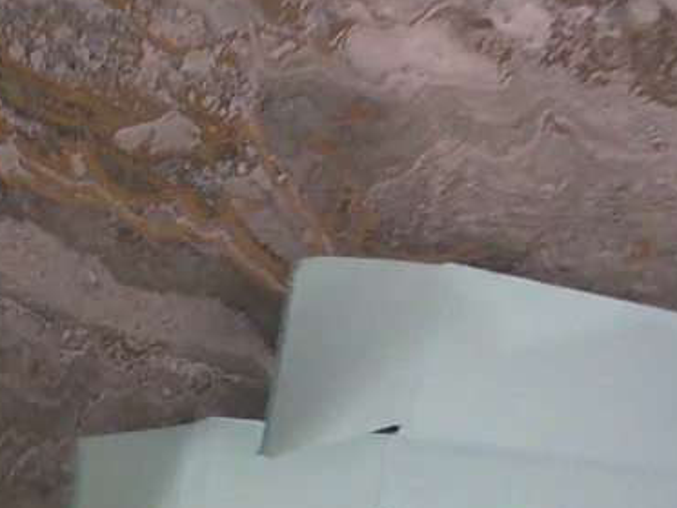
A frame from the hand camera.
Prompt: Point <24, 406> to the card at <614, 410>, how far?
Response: Around 133 mm, point to point.

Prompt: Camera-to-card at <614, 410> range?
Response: The camera is 172 mm from the card at <614, 410>.

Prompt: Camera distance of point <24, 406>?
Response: 130 mm.

